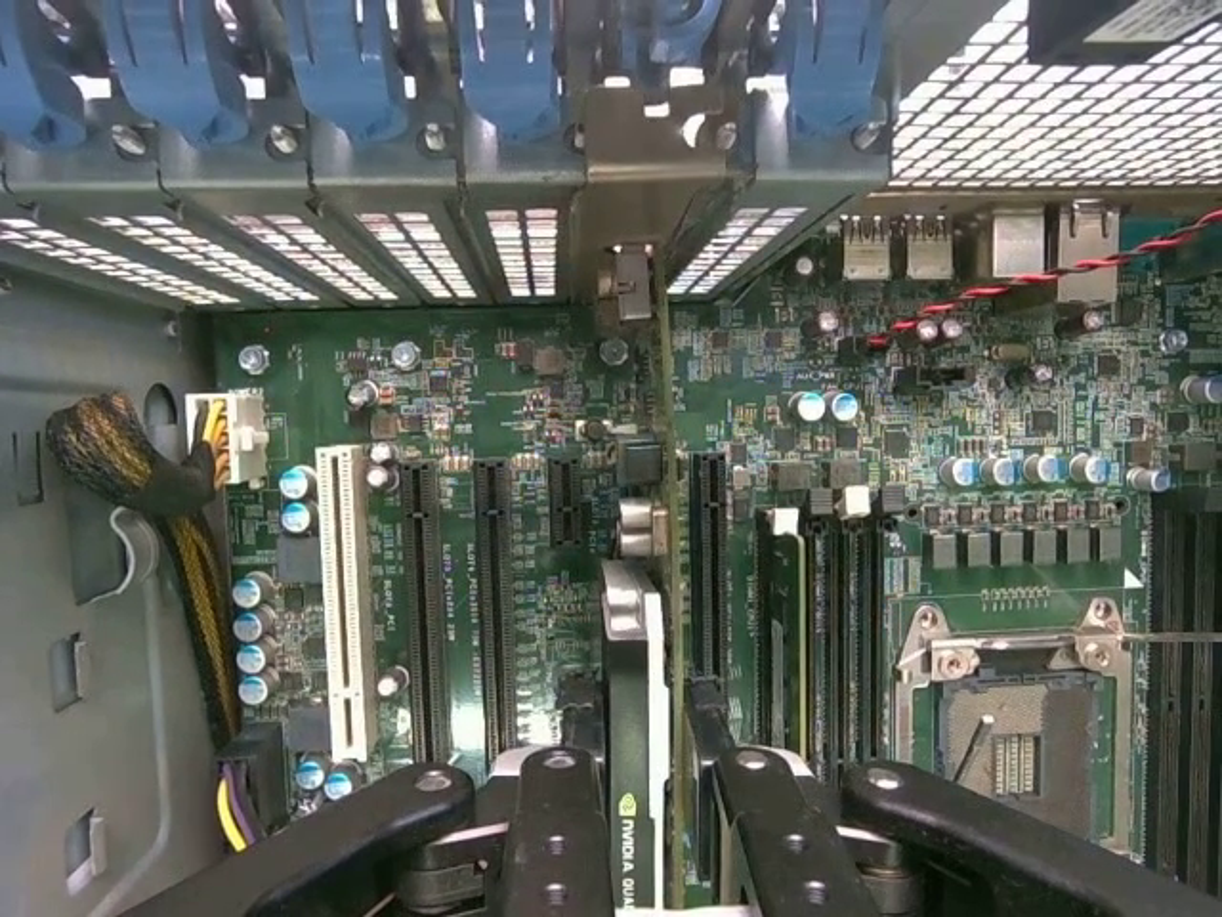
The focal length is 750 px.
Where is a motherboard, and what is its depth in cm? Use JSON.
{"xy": [909, 535], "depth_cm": 22.5}
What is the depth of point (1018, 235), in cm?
19.4
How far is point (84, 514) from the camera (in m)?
0.16
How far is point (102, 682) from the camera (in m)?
0.16
